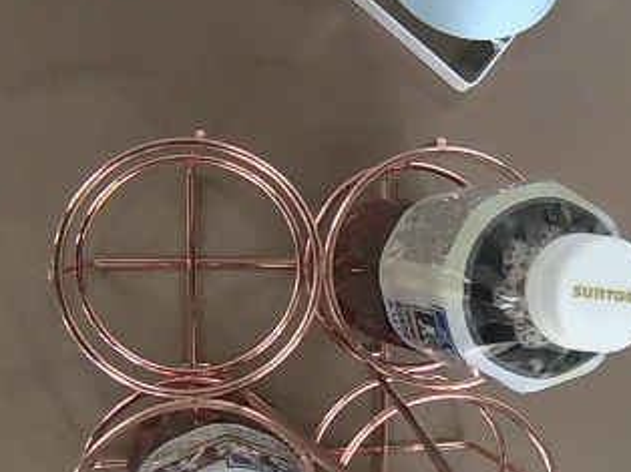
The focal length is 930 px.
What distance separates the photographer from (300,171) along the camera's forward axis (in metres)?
0.440

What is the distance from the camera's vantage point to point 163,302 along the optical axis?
0.430 meters

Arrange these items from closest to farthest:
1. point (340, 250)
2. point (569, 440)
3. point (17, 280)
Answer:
point (340, 250)
point (17, 280)
point (569, 440)

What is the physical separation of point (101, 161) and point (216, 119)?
0.175ft

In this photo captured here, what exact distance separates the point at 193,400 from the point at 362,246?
100 millimetres

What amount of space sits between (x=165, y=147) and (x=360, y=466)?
0.566 ft

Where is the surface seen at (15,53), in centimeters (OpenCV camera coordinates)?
(-12.7, -7.8, 42.5)

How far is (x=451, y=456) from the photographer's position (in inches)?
17.55

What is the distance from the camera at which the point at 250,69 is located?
1.438ft

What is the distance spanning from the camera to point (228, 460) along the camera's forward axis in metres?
0.267

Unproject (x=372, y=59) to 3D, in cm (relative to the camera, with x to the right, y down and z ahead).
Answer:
(2.7, -8.3, 44.6)

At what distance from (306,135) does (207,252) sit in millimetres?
70

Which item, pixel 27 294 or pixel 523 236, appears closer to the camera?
pixel 523 236

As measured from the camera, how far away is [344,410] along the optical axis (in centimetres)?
44.0

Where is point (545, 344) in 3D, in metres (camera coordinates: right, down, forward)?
(0.065, 0.031, 0.258)

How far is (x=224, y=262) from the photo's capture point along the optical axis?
17.00 inches

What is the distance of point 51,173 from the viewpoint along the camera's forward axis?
425 mm

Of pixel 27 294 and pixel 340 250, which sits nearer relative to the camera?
pixel 340 250

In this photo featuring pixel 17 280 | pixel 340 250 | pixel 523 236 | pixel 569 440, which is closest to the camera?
pixel 523 236

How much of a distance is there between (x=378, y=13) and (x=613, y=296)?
24.8 cm

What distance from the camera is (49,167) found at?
1.396ft

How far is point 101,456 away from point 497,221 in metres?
0.240

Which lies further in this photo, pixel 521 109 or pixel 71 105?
pixel 521 109
